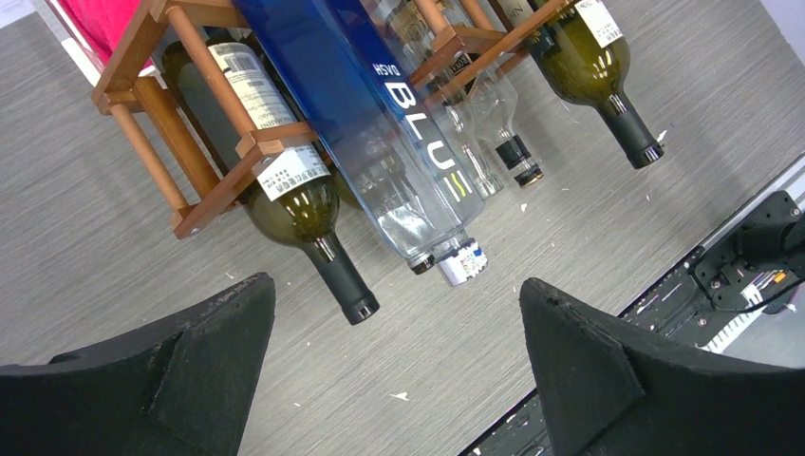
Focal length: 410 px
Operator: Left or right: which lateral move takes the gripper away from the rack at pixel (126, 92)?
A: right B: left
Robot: A: right
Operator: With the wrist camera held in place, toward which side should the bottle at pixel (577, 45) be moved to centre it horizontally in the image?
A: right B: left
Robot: B: left
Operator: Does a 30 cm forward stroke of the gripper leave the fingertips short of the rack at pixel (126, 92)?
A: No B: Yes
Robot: A: No
